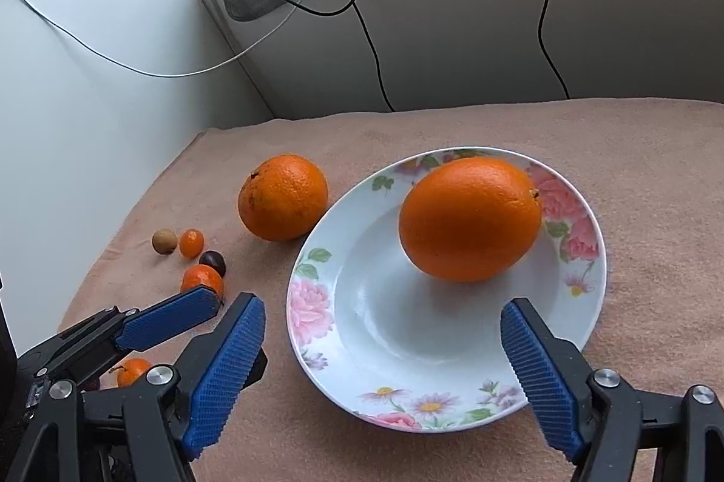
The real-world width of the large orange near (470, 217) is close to 72 millimetres.
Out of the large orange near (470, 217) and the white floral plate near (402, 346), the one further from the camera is the white floral plate.
